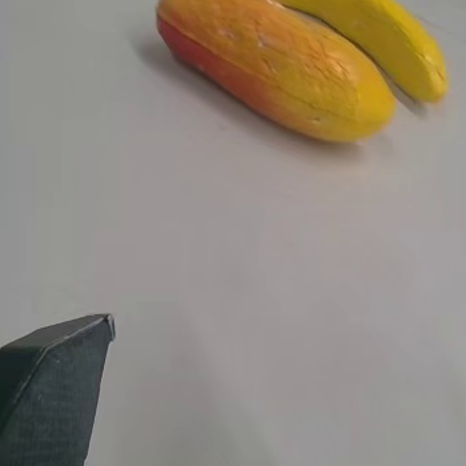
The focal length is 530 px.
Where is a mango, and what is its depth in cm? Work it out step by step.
Location: (281, 61)
Edges: (159, 3), (388, 118)
Apparent span = √((388 − 159)² + (118 − 3)²) = 256 px
Physical span ≈ 11.5 cm
Depth = focal length × physical span / apparent span = 530 × 11.5 / 256 = 23.8 cm
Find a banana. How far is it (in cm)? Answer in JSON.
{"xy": [346, 1], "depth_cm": 30.1}
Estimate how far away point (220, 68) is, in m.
0.23
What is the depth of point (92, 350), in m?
0.09
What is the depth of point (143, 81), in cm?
25.0
